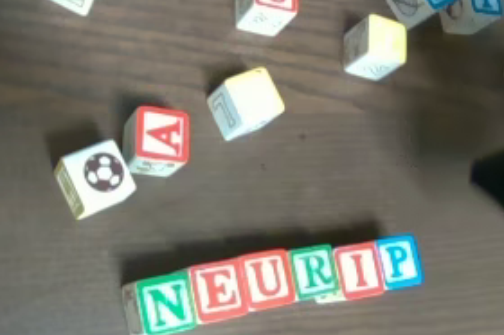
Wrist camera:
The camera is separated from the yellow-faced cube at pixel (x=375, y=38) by 38.5 centimetres.
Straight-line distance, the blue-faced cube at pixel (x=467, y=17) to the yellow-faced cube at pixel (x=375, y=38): 9.9 centimetres.
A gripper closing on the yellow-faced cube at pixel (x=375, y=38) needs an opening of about 4.0 centimetres.
